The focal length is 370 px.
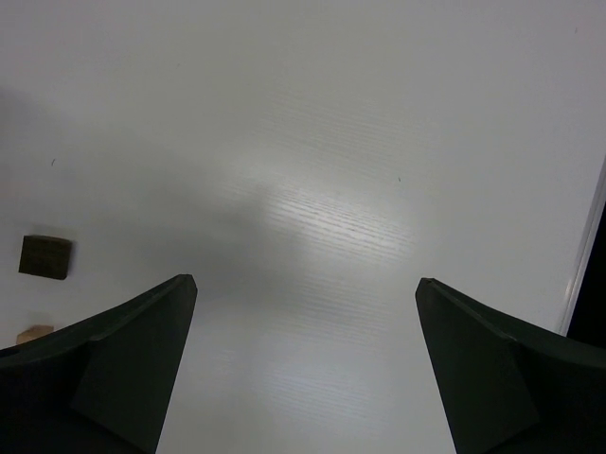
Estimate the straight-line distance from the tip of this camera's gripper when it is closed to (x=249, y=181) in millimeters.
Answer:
189

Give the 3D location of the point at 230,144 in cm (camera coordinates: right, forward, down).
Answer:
(-6.7, 31.6, -7.4)

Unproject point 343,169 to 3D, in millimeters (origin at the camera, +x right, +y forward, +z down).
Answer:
(29, 331, -55)

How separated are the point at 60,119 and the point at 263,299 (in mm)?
221

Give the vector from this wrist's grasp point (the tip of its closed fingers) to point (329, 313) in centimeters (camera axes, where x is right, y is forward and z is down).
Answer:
(2.1, 18.9, 5.3)

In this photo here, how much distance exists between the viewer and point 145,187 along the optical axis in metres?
0.308

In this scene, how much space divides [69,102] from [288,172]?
0.604ft

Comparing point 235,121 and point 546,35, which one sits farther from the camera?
point 546,35

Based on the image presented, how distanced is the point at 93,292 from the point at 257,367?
0.153m

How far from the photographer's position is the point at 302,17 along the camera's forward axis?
317mm

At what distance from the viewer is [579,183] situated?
36.6cm

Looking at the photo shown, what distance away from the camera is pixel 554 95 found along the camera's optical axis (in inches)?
14.03

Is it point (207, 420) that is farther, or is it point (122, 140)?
point (207, 420)

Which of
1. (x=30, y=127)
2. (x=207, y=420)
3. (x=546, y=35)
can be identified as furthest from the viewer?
(x=546, y=35)

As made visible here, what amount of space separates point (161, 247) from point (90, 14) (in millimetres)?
194

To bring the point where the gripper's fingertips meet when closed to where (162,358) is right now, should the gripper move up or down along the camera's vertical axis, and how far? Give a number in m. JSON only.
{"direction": "down", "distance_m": 0.019}

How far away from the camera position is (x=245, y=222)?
322 mm

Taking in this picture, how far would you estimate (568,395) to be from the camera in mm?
63

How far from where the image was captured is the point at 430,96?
1.109ft

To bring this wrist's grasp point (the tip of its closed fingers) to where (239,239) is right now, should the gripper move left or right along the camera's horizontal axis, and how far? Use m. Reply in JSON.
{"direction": "left", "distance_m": 0.058}

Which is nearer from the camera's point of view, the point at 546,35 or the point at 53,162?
the point at 53,162

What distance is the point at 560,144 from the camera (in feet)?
1.183

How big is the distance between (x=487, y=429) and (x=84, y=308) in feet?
1.041

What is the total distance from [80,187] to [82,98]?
7.2cm

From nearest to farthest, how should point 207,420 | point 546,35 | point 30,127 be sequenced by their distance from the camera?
point 30,127 < point 207,420 < point 546,35

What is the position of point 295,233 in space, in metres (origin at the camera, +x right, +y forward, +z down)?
(-0.012, 0.328, 0.001)

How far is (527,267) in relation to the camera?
0.364 meters
